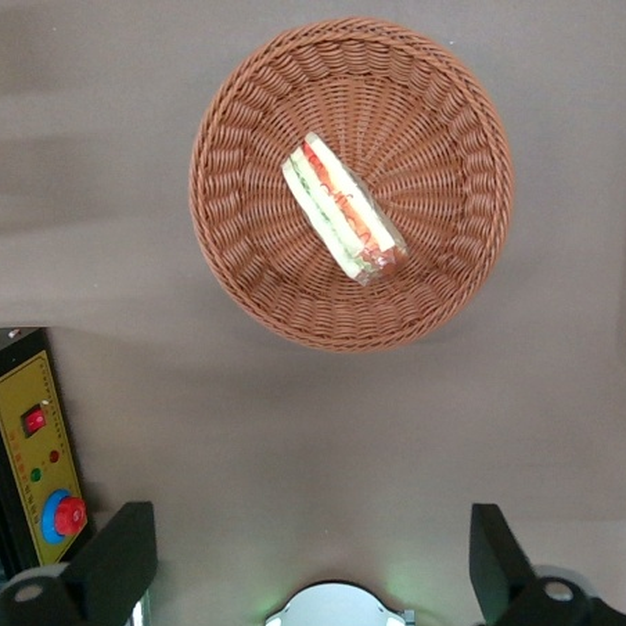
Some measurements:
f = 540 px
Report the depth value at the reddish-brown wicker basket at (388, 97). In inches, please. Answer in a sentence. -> From where the picture was taken, the reddish-brown wicker basket at (388, 97) is about 19.5 in away.
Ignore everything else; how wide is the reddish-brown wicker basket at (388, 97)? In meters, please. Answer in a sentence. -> The span of the reddish-brown wicker basket at (388, 97) from edge to edge is 0.289 m.
